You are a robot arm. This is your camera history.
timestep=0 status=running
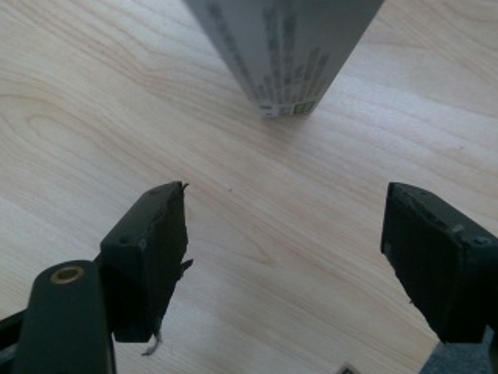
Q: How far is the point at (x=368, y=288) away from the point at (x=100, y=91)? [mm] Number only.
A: 178
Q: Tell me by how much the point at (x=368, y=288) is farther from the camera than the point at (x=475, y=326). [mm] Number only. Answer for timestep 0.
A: 111
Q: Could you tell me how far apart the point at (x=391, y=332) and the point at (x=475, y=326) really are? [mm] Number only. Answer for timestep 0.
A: 127
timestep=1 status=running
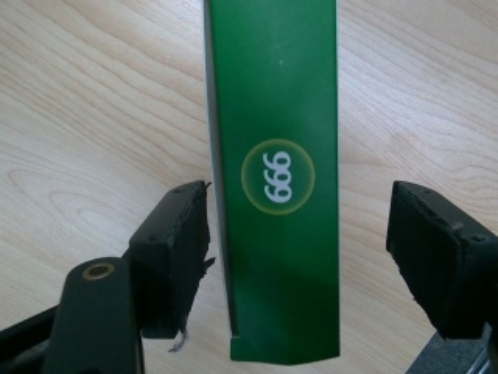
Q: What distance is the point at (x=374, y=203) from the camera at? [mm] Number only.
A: 215
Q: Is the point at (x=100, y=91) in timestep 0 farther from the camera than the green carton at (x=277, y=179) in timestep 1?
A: Yes.
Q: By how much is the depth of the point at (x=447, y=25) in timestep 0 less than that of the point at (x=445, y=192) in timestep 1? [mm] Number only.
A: 45
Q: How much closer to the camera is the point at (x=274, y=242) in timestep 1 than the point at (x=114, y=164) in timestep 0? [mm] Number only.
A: 106
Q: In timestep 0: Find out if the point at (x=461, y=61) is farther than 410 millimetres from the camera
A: No.
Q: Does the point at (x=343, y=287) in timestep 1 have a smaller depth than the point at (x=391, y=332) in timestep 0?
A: No.
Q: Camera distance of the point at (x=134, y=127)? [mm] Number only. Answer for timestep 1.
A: 219
